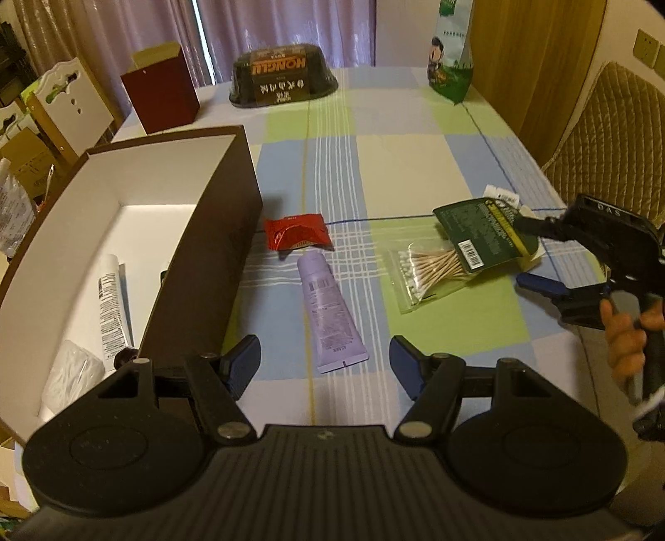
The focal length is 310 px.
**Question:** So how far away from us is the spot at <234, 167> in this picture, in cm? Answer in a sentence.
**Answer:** The spot at <234, 167> has a depth from the camera of 27.5 centimetres.

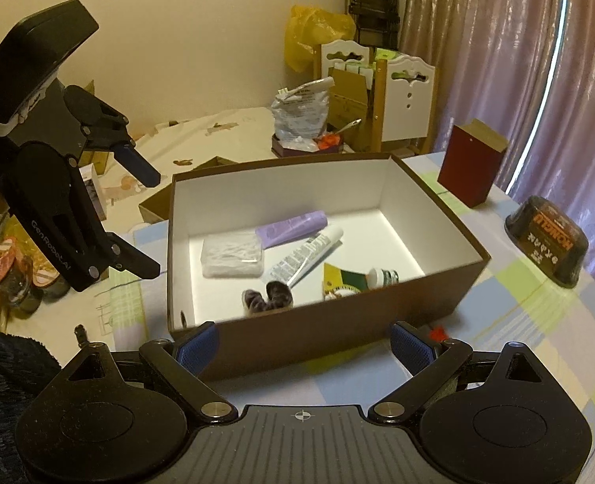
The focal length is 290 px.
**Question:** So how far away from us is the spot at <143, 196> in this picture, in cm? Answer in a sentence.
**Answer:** The spot at <143, 196> has a depth from the camera of 100.9 centimetres.

